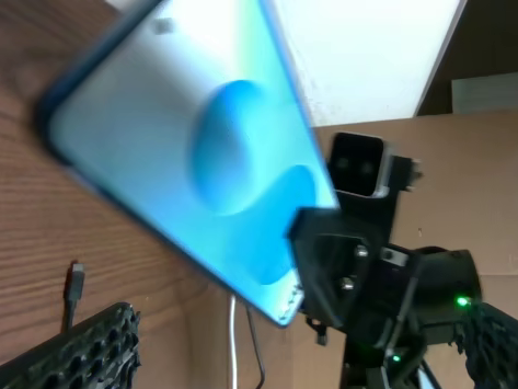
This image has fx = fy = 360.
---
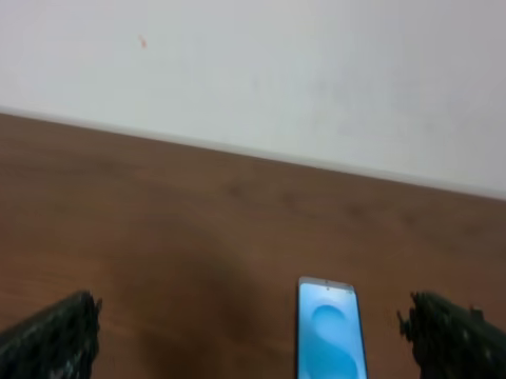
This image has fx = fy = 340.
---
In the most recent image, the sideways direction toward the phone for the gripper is right.
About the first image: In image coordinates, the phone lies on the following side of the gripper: left.
